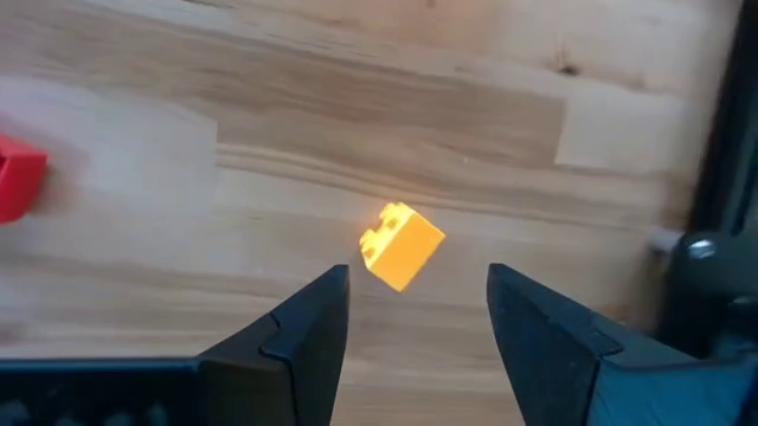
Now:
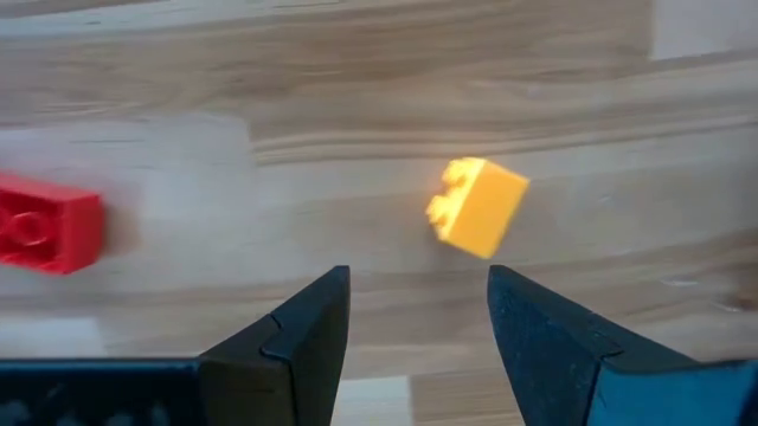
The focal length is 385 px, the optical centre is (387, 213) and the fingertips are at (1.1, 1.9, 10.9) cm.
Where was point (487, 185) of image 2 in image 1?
[412, 230]
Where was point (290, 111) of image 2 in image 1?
[260, 126]
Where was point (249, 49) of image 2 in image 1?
[236, 62]
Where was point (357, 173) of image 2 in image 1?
[306, 194]
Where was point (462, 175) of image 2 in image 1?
[394, 218]
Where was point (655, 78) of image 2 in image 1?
[555, 176]
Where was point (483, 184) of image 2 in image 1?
[410, 229]
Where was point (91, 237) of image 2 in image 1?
[24, 194]
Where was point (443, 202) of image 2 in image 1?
[374, 237]
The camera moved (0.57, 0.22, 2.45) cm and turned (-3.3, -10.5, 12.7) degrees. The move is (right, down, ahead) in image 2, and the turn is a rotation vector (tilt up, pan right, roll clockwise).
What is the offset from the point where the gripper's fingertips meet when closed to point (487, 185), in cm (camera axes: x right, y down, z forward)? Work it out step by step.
Match in image 1: (412, 230)
Lens distortion: small
Corrected for the turn = (412, 230) rotated by (3.3, 10.5, -12.7) degrees = (485, 194)
Shift in y = 194 - 185 = 9 px, too small to triangulate
Estimated depth ≈ 13.6 cm
Right of the camera = (x - centre x) * depth / focal length = (487 - 387) * 13.6 / 385 = 3.5 cm
Down from the camera = (y - centre y) * depth / focal length = (185 - 213) * 13.6 / 385 = -1.0 cm
From the fingertips = (right, down, depth) - fingertips = (3.5, -1.0, 13.6) - (1.1, 1.9, 10.9) = (2.4, -2.9, 2.7) cm
If I closed now, would that point be between the fingertips? no
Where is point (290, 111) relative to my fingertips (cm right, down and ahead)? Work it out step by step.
Match in image 1: (260, 126)
Lens distortion: small
Corrected for the turn = (260, 126) rotated by (3.3, 10.5, -12.7) degrees = (315, 129)
Shift in x = 315 - 290 = 25 px
Pixels from centre = 315 - 387 = -72 px
Depth = (focal length * move right - pixels from centre * move ahead) / shift = (385 * 0.57 - (-72) * 2.45) / 25 = (219.45 - (-176.4)) / 25 = 395.85 / 25 = 15.8 cm
Right of the camera = (x - centre x) * depth / focal length = (290 - 387) * 15.8 / 385 = -4.0 cm
Down from the camera = (y - centre y) * depth / focal length = (111 - 213) * 15.8 / 385 = -4.2 cm
From the fingertips = (right, down, depth) - fingertips = (-4.0, -4.2, 15.8) - (1.1, 1.9, 10.9) = (-5.1, -6.1, 4.9) cm
If I closed now, would that point be between the fingertips? no
